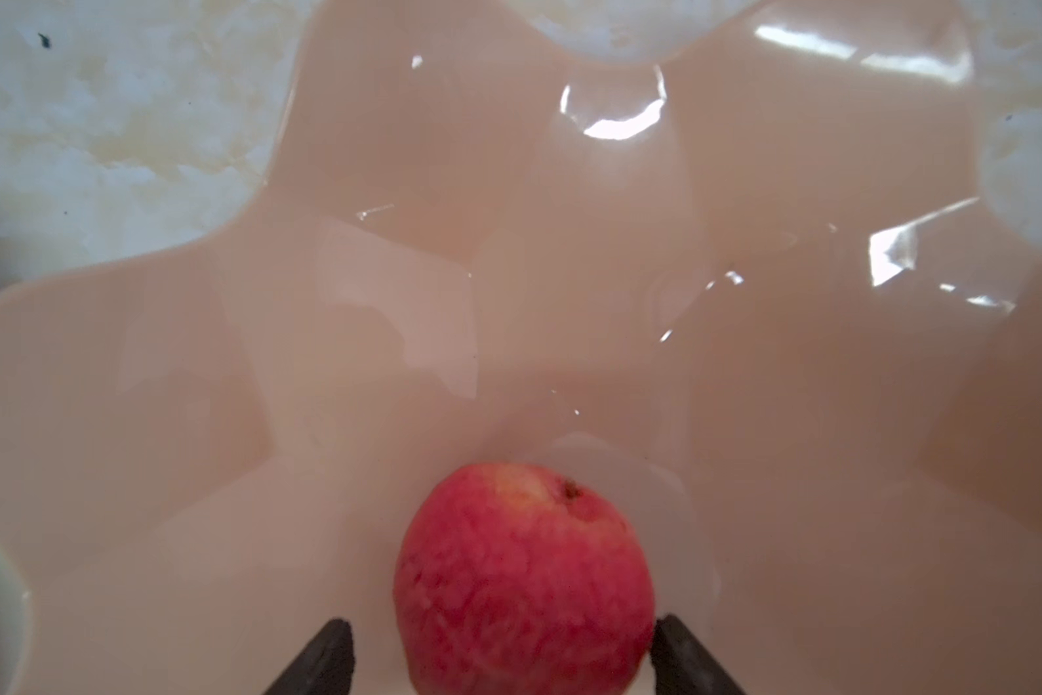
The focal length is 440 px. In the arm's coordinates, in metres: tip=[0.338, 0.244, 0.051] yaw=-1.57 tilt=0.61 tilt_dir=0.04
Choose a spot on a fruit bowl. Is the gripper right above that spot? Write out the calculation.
Fruit bowl: at (556, 270)
Going straight down, the gripper lands at: (495, 643)
Error right in the picture: about 0.015 m
Error up in the picture: about 0.079 m
Picture right, in the arm's axes = (cos(yaw), sin(yaw)) = (cos(-1.57), sin(-1.57)) = (0.001, -1.000)
Picture up, in the arm's axes = (-sin(yaw), cos(yaw)) = (1.000, 0.001)
Move = error right * picture right + error up * picture up = 0.015 * (0.001, -1.000) + 0.079 * (1.000, 0.001) = (0.079, -0.015) m
Goal = tip + move = (0.338, 0.244) + (0.079, -0.015) = (0.417, 0.229) m
Distance to move = sqrt(0.079^2 + (-0.015)^2) = 0.080 m
Lined up (within 0.02 m)? 0.080 >= 0.02, so no
